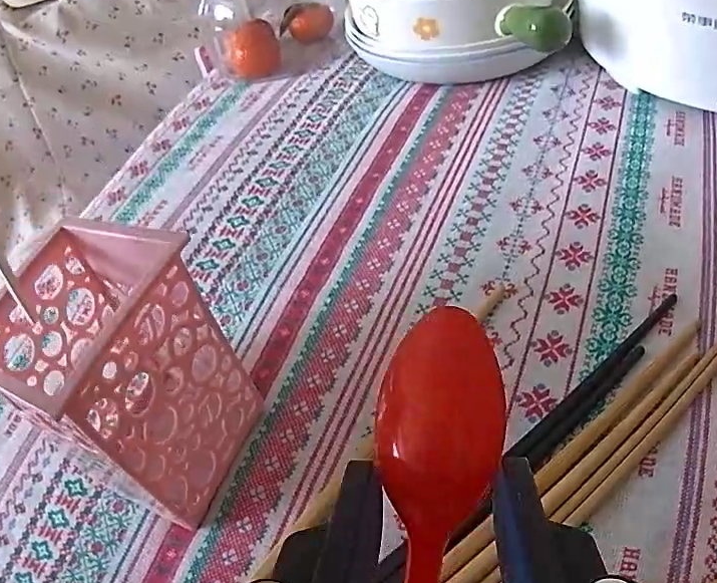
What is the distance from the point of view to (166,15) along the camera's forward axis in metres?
0.606

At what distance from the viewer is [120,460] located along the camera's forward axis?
0.638 feet

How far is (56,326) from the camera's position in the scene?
237 mm

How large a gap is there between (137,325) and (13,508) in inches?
6.22

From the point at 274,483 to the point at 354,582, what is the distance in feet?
0.560

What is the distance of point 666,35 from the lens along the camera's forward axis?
310mm

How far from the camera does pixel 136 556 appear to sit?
0.770ft

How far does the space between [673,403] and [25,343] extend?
26.1 cm

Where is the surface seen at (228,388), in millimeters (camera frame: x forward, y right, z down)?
(247, -54, 39)

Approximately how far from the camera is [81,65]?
2.062 ft

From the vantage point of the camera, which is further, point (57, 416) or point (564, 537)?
point (57, 416)

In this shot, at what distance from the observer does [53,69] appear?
62.4 cm

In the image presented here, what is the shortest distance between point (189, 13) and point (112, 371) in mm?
543

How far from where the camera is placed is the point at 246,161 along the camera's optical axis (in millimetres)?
406

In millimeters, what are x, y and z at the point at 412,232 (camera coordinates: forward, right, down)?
(327, 28, -31)

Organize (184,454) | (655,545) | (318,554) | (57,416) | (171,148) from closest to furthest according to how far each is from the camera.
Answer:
(318,554)
(57,416)
(655,545)
(184,454)
(171,148)

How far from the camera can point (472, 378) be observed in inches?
4.80

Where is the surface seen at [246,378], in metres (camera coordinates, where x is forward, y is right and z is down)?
(0.256, -0.048, 0.036)

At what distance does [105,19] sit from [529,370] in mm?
596

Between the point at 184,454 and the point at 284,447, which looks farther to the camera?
the point at 284,447

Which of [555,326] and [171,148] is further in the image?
[171,148]

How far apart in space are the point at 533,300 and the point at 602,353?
0.140 feet

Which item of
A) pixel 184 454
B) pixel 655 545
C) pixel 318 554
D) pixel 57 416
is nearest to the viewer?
pixel 318 554
